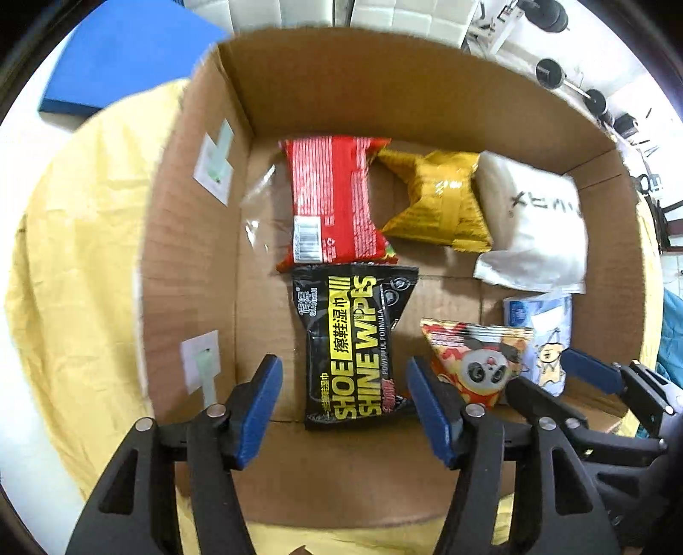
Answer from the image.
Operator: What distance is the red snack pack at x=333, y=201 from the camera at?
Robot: 6.9 in
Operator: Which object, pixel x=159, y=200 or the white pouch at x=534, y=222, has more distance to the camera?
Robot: The white pouch at x=534, y=222
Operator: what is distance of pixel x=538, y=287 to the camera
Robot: 6.9 in
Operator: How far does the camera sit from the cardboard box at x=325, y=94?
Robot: 6.7 in
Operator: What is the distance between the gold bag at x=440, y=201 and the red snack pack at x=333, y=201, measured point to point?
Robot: 2.9 in
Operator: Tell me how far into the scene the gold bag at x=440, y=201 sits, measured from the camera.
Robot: 6.5 in
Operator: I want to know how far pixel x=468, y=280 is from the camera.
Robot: 8.1 in
